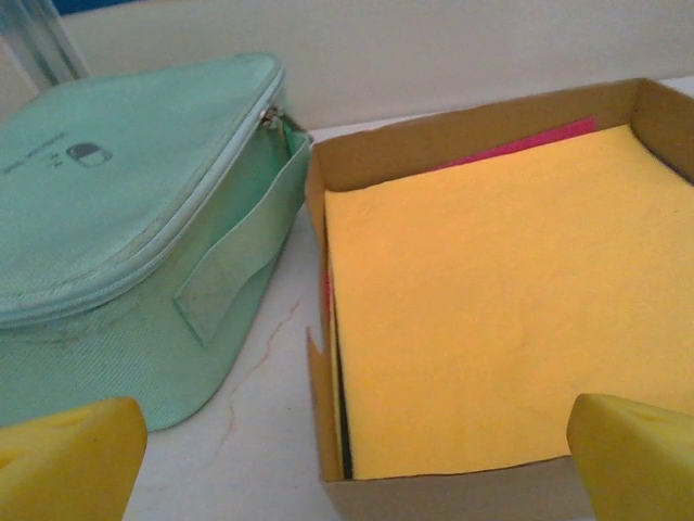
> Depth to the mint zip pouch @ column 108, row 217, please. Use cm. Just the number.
18.4
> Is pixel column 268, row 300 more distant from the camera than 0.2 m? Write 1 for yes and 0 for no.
1
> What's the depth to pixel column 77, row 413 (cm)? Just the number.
8.4
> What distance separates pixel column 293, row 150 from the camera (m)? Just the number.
0.268
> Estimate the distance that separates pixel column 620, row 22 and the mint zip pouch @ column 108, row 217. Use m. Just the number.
0.439
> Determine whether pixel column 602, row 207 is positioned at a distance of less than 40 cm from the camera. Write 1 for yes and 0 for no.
1
